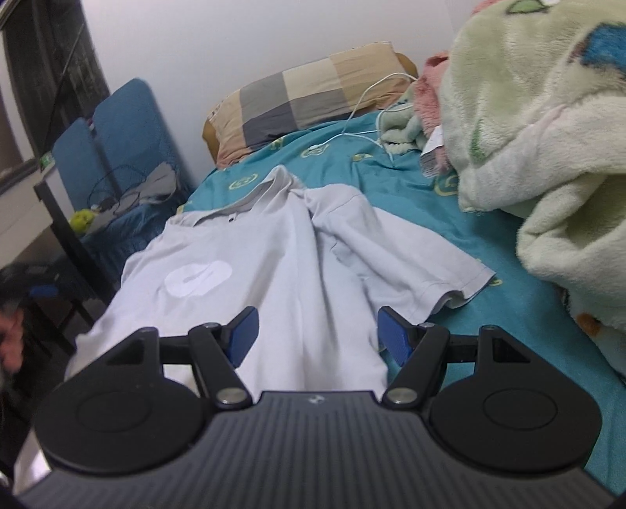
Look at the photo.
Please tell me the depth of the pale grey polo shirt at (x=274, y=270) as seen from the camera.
31.1 cm
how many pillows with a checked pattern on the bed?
Just one
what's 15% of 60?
15% of 60 is 9.
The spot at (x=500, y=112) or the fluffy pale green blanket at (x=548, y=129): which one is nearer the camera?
the fluffy pale green blanket at (x=548, y=129)
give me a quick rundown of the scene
A bedroom with a pale short-sleeved shirt spread out on a teal bed sheet, and a fluffy blanket piled on the right. A checked pillow and a white cable are further back, with a blue chair off to the left. The black gripper with blue pads is in the foreground.
